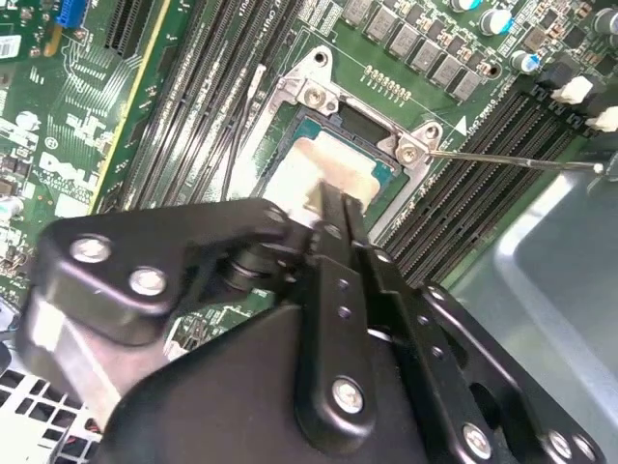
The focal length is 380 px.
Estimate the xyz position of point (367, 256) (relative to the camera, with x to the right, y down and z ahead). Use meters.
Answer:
(0.019, 0.009, 0.124)

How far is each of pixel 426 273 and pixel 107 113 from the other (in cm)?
16.7

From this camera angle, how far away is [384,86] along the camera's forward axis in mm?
155

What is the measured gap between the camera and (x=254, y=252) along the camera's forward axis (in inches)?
4.14

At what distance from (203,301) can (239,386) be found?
0.043m

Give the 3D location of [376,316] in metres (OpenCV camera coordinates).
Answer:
(0.019, 0.024, 0.105)

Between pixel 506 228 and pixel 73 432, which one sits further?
pixel 73 432

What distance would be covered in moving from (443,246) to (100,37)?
175 millimetres

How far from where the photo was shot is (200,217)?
0.309ft

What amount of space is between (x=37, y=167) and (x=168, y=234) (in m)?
0.130

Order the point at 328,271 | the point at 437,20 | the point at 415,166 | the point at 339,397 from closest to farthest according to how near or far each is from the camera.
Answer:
the point at 339,397 → the point at 328,271 → the point at 437,20 → the point at 415,166

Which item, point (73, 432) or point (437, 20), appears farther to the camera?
point (73, 432)

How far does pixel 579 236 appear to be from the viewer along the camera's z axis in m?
0.157

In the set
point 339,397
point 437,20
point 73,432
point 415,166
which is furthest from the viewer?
point 73,432

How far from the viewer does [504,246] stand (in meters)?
0.188

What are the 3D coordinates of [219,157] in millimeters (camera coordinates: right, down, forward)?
(-38, -32, 167)

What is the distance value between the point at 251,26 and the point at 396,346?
0.406 ft

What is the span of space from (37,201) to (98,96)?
0.063 m

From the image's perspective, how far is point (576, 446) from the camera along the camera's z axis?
0.082 metres

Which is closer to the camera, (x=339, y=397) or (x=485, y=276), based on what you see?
(x=339, y=397)

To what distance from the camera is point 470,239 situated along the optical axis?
18.9 cm

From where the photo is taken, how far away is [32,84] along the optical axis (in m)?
0.153

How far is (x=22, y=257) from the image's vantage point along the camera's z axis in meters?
0.193
